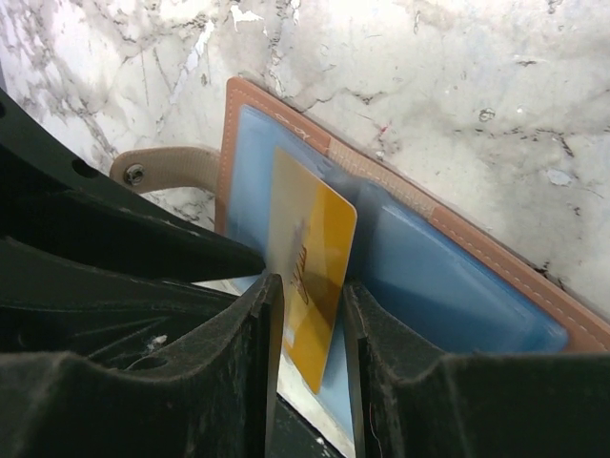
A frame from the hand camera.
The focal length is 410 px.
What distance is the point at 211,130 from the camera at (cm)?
20.1 cm.
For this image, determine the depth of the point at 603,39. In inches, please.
3.2 in.
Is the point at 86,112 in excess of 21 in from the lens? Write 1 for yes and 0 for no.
0
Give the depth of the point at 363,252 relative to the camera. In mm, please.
138 mm.
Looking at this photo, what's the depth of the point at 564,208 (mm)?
94 mm.
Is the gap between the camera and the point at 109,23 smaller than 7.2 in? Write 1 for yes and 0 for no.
0
